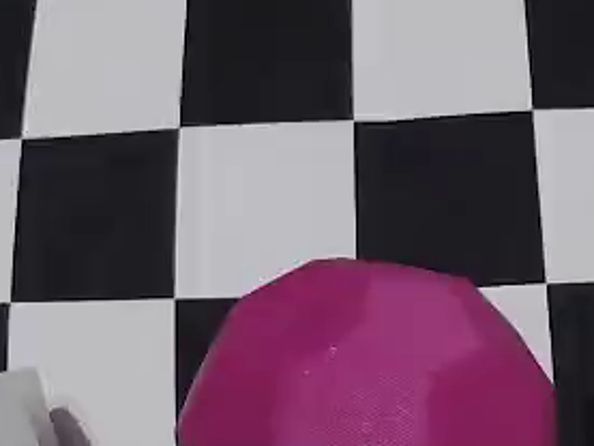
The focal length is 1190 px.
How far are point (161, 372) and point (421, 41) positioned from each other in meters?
0.049

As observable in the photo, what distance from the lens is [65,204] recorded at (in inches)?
5.29

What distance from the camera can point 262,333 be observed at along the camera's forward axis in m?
0.102

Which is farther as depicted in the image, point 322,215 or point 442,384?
point 322,215

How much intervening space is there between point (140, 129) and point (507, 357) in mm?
57

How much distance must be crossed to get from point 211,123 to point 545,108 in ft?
0.127

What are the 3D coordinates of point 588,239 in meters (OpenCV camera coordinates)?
(0.032, 0.002, 0.127)

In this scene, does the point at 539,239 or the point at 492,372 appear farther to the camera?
the point at 539,239

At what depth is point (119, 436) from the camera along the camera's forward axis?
125mm

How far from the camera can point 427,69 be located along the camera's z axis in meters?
0.135

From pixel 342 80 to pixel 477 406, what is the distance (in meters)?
0.053

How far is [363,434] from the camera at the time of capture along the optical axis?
0.093 metres

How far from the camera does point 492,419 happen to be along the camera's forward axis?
9.4 cm

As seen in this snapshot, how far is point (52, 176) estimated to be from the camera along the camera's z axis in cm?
13.6

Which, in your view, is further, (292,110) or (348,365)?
(292,110)

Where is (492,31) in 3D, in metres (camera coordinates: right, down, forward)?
(0.023, -0.023, 0.136)

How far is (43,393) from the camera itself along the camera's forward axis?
11.9cm

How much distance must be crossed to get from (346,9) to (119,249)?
39 millimetres

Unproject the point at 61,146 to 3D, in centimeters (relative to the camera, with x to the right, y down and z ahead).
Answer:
(-2.9, -0.9, 13.7)

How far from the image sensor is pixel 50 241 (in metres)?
0.133
